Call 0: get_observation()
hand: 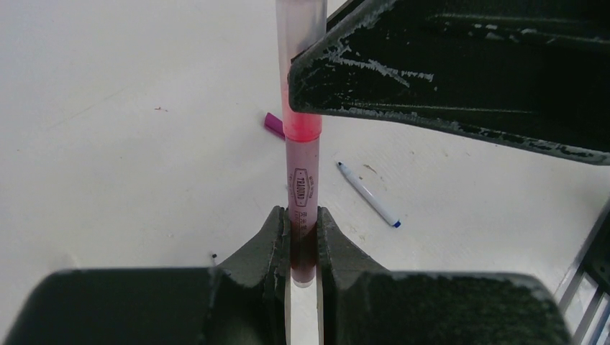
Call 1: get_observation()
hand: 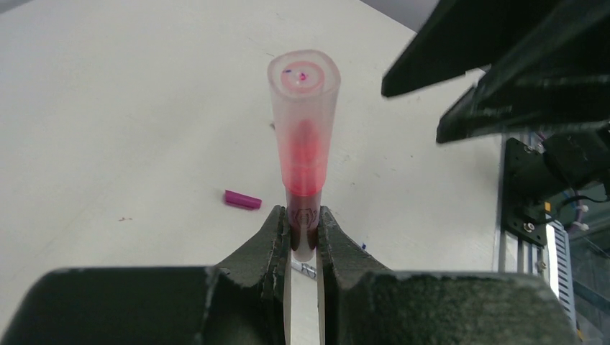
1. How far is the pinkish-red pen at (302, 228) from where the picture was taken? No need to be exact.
It's roughly 11 cm from the lens.
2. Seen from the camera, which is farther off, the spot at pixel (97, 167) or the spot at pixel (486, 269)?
Looks like the spot at pixel (486, 269).
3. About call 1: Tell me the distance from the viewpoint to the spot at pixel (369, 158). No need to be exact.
Roughly 44 cm.
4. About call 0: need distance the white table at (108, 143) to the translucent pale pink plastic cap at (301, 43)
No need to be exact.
approx 26 cm
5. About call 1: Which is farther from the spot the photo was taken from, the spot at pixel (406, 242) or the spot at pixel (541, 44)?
The farther one is the spot at pixel (406, 242).
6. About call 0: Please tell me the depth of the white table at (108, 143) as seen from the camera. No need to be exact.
Approximately 28 cm.
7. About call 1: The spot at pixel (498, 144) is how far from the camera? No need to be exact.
54 cm from the camera.
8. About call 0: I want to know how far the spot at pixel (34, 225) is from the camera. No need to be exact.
Its depth is about 24 cm.
